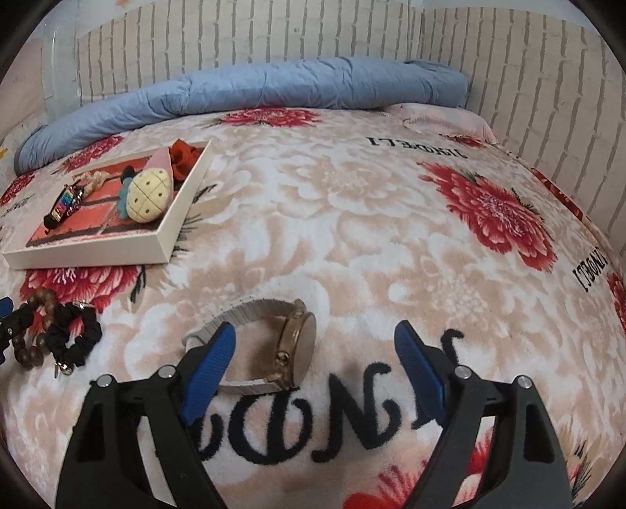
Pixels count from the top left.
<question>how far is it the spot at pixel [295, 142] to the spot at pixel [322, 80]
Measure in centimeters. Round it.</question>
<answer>42</answer>
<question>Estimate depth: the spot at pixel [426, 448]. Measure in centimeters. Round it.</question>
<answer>9</answer>
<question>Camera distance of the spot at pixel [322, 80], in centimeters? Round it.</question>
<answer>61</answer>
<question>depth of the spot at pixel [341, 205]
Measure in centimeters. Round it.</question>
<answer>26</answer>
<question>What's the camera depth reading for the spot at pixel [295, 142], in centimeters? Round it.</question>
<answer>39</answer>
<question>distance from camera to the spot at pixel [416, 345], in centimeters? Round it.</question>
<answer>9</answer>
